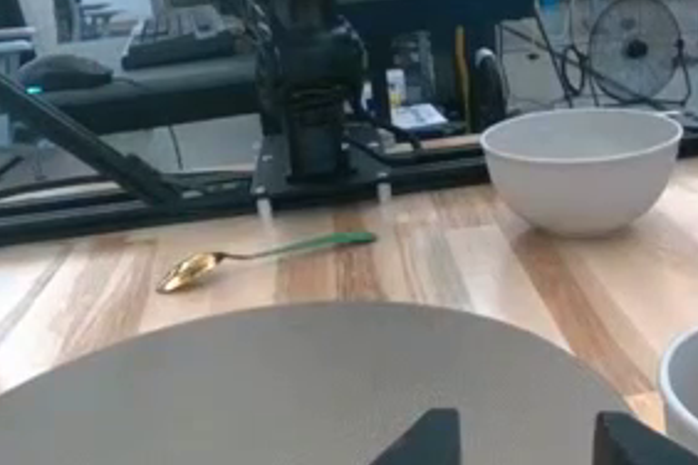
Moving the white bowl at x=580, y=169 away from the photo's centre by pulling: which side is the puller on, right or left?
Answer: right
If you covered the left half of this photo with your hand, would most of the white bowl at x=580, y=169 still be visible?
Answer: yes
